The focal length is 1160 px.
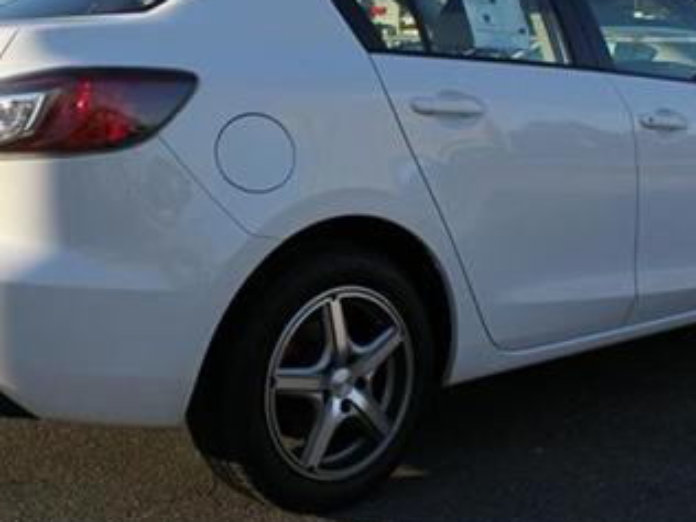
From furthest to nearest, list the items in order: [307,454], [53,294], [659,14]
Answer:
1. [659,14]
2. [307,454]
3. [53,294]

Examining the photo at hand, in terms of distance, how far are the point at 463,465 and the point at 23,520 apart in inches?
52.9

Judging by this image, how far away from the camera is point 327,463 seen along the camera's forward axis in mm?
3278

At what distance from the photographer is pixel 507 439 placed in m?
3.93

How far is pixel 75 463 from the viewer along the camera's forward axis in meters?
3.58

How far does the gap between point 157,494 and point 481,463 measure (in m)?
1.02

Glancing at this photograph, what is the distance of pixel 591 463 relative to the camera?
3729mm

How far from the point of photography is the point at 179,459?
3.64m

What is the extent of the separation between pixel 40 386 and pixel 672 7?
2.75m

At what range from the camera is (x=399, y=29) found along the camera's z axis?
3.37m

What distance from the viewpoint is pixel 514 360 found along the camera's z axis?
368 cm

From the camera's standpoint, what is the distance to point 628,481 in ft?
11.8

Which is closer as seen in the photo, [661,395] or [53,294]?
[53,294]

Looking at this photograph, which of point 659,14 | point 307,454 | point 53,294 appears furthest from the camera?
point 659,14

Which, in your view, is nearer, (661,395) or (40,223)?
(40,223)

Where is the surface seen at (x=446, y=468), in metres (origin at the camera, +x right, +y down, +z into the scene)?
(0.30, 0.64, 3.67)

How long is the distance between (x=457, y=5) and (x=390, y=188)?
713mm

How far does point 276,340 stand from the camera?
120 inches

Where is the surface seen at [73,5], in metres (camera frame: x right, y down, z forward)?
(-0.80, -0.74, 3.28)

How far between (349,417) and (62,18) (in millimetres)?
1353

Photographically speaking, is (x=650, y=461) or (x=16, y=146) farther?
(x=650, y=461)

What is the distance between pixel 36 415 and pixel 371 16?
56.7 inches

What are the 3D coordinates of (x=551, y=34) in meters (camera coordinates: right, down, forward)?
(0.66, -0.74, 3.77)
